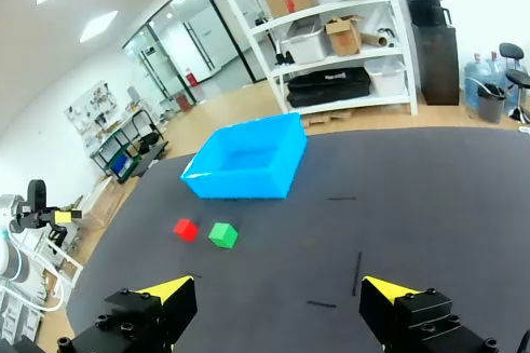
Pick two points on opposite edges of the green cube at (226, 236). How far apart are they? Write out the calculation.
Real span ~ 4.5 cm
Opposite edges: (211, 229), (236, 241)
Span in the image = sqrt((236 - 211)**2 + (241 - 229)**2) = 28 px
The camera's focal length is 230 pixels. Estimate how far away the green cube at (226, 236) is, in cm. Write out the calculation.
Depth = focal length * real span / span in the image = 230 * 4.5 / 28 = 37.0 cm
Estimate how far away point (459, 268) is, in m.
0.205
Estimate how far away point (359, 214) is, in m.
0.315
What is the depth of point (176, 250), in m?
0.411
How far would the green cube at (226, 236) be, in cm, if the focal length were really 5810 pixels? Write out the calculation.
Depth = focal length * real span / span in the image = 5810 * 4.5 / 28 = 933.8 cm
